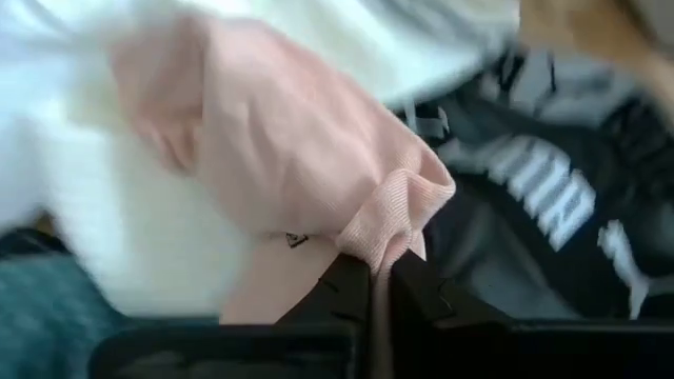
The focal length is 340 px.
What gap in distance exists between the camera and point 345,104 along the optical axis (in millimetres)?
122

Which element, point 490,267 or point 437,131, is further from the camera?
point 437,131

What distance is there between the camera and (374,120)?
0.390ft

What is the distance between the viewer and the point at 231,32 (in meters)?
0.133

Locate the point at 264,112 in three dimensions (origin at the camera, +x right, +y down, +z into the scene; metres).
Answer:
(-0.028, -0.027, 0.120)

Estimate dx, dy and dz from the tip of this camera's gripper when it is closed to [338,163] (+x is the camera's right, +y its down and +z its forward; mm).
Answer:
(-12, -27, 1)

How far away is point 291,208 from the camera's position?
4.56 inches

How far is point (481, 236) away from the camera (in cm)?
12.9

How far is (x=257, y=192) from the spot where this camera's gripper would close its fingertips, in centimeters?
4.7

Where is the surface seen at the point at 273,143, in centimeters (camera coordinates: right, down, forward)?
(-2.4, -1.6, 11.7)

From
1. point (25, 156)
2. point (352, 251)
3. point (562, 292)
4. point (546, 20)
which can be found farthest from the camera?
point (546, 20)

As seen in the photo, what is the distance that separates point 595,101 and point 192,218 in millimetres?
196

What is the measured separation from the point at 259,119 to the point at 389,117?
45 millimetres

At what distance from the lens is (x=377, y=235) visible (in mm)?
91

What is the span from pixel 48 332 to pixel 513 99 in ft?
0.781

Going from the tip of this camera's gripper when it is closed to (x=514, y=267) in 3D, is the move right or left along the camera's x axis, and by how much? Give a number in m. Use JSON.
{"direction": "right", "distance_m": 0.054}

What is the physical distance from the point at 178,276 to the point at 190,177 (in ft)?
0.137

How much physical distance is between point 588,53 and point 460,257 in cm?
16.3

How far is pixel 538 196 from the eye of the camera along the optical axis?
0.129 metres

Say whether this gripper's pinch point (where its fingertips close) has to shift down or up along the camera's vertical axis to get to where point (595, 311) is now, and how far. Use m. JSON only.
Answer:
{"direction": "down", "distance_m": 0.026}

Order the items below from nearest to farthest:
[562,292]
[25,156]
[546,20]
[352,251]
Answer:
[352,251]
[562,292]
[25,156]
[546,20]

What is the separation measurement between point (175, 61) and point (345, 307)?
137 mm

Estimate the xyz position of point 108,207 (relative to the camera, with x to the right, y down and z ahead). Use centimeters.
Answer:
(-9.9, 0.8, 14.3)

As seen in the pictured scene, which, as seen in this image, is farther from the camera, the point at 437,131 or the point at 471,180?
the point at 437,131

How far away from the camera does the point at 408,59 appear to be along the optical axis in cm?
17.5

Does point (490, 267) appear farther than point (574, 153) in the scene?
No

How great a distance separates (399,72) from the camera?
0.563ft
